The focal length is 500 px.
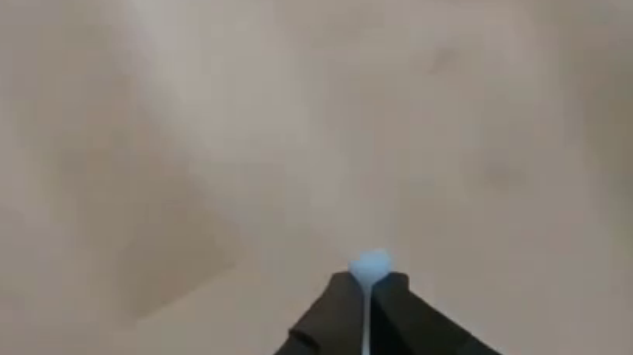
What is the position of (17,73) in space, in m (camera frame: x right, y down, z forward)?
(-0.100, -0.035, 0.169)

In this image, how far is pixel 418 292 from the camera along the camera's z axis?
18.8cm

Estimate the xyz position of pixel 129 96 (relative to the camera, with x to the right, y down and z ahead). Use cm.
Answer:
(-6.4, -2.8, 17.4)

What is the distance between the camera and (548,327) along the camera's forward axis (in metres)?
0.196

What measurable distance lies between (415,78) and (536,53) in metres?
0.051

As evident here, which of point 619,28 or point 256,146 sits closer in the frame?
point 256,146

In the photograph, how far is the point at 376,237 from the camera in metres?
0.186

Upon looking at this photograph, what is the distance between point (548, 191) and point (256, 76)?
0.397 ft

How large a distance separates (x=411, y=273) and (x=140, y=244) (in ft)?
0.325

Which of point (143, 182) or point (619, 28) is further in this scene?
point (619, 28)

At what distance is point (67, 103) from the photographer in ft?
0.560

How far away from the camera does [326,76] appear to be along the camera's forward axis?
18.5 centimetres

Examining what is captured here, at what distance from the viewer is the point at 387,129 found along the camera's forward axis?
188mm

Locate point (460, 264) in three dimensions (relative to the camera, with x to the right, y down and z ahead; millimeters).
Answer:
(55, 33, 191)

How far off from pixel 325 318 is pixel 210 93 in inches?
4.68

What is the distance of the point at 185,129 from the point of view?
17.7cm

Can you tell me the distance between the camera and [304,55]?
184 mm

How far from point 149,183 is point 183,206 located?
14mm

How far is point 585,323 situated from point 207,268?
0.151 m

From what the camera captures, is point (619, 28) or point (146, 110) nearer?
point (146, 110)

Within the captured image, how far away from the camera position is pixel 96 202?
171 millimetres
